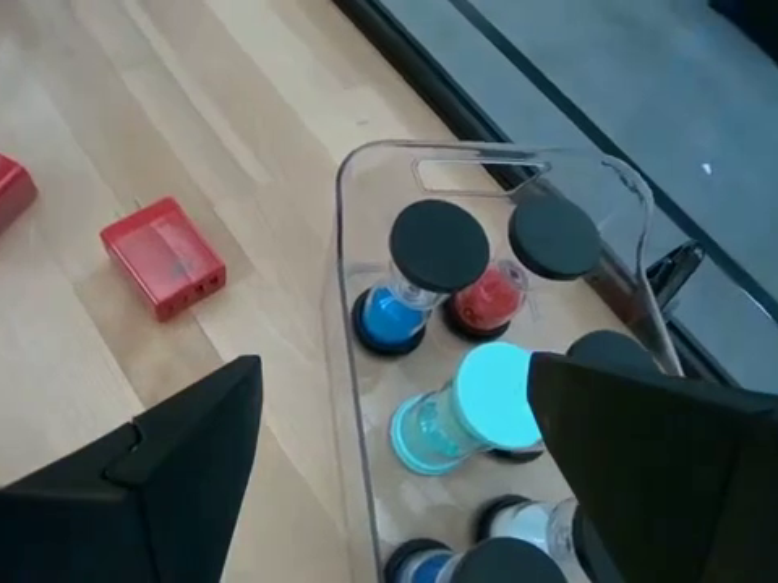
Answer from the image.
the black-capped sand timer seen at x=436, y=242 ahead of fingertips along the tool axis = 13.5 cm
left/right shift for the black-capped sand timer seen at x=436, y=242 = Right by 2.7 cm
